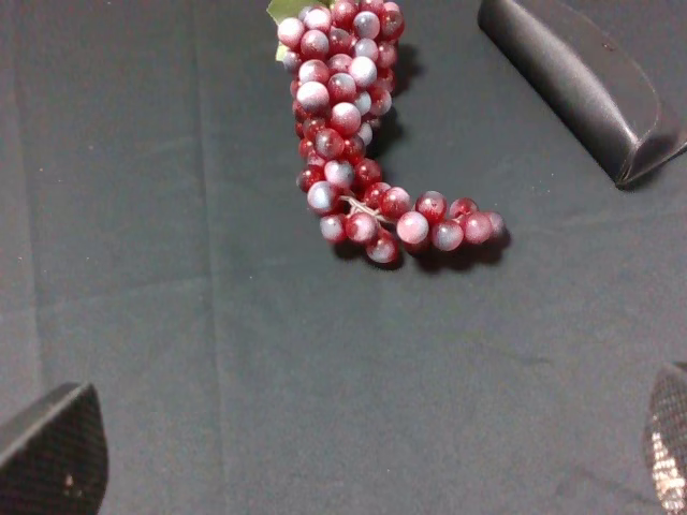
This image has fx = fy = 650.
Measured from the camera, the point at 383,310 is 37.8 centimeters away.
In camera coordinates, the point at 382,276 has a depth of 38.9 centimeters.
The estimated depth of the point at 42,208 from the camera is 41.3 centimeters.
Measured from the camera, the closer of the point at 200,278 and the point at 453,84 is the point at 200,278.
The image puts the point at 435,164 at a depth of 43.2 centimeters.
